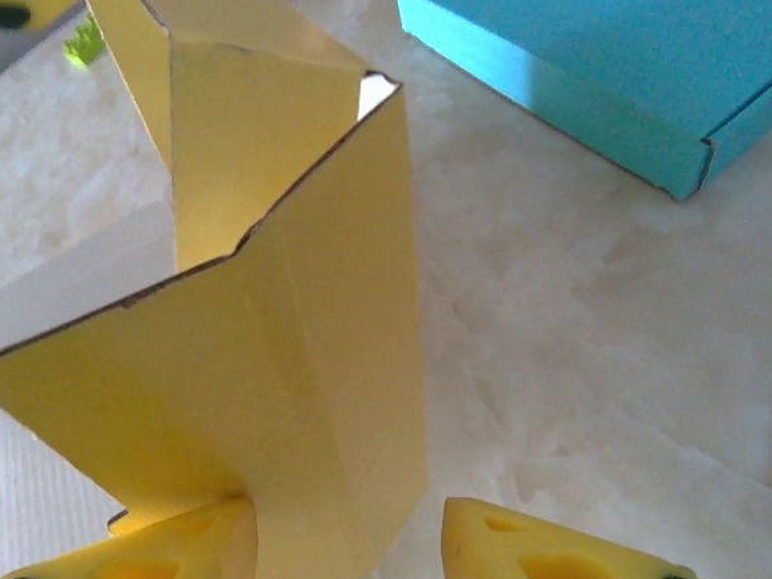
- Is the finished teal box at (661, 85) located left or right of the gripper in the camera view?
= right
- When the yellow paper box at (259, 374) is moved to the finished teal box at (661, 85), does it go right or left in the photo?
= right
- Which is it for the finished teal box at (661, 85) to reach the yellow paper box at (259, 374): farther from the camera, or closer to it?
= closer
